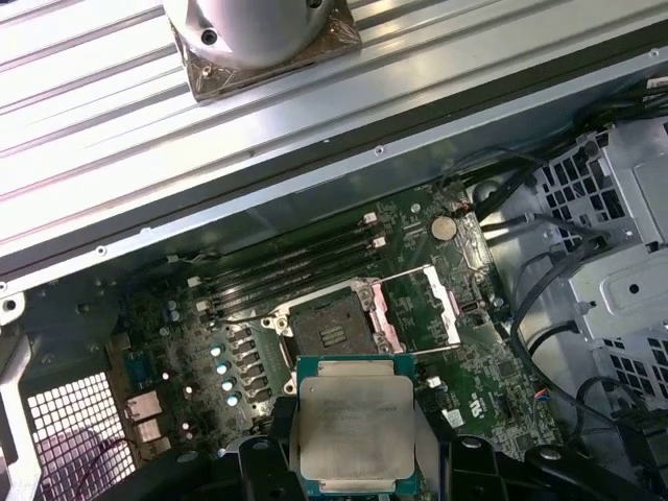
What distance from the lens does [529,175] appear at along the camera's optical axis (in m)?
0.350

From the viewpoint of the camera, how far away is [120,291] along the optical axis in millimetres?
303

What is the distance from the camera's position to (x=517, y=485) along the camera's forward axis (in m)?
0.102

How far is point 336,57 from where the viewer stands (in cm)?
37.5

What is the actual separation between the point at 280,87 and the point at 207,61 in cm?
6.8

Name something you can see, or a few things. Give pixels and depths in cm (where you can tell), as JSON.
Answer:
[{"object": "motherboard", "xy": [491, 355], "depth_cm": 33.0}, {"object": "cpu cover", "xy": [450, 310]}]

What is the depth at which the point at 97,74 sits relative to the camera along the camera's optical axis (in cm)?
37.9

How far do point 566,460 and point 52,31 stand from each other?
19.55 inches

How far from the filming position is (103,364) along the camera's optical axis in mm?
300

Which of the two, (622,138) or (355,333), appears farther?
(355,333)

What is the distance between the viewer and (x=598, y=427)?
31.9cm

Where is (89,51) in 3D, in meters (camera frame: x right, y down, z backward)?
(-0.225, -0.189, -0.381)

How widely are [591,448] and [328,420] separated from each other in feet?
0.958

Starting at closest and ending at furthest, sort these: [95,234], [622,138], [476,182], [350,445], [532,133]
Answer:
[350,445]
[95,234]
[622,138]
[532,133]
[476,182]

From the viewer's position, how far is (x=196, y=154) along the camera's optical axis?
372 millimetres

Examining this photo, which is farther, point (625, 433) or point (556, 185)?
point (556, 185)

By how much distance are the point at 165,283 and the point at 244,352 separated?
0.087 metres

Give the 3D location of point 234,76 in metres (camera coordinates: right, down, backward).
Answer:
(-0.087, -0.159, -0.367)
